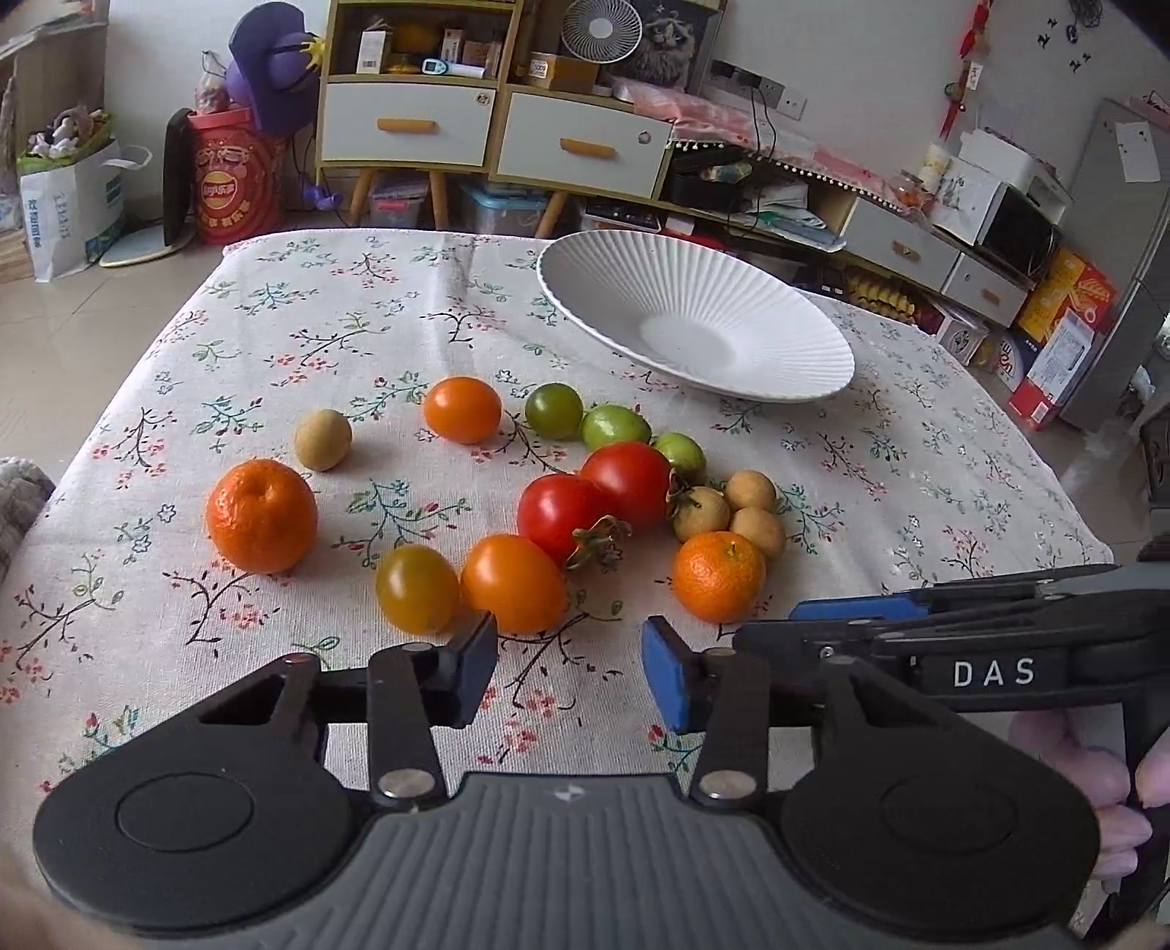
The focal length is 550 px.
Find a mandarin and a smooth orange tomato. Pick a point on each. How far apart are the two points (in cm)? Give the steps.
Mandarin: at (262, 509), depth ≈ 16.3 cm
Smooth orange tomato: at (461, 407), depth ≈ 23.6 cm
Gap across the image ≈ 7.1 cm
Depth gap = 23.6 - 16.3 = 7.3 cm
Total distance = √(gap across the image² + depth gap²) = √(7.1² + 7.3²) = 10.2 cm
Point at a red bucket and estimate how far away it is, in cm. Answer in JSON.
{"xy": [238, 159], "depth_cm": 88.3}
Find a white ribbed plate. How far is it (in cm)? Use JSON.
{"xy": [688, 311], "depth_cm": 37.0}
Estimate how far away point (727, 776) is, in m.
0.061
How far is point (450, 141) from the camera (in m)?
0.951
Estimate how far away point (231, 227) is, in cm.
99.0
